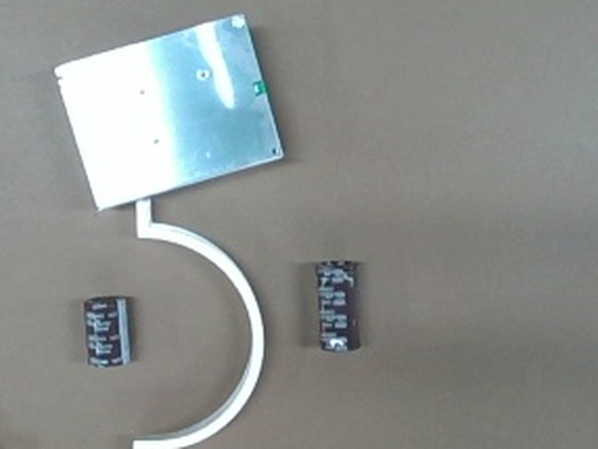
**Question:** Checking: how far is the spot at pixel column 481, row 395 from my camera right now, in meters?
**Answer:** Roughly 0.612 meters

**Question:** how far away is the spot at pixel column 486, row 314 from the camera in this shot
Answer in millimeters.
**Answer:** Roughly 607 millimeters

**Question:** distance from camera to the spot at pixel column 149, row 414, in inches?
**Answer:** Roughly 23.3 inches

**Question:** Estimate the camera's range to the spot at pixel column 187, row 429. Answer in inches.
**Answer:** Roughly 23.2 inches

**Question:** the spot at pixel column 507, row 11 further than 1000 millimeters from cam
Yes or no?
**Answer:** No

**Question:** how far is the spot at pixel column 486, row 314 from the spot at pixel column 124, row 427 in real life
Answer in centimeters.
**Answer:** Roughly 28.1 centimeters

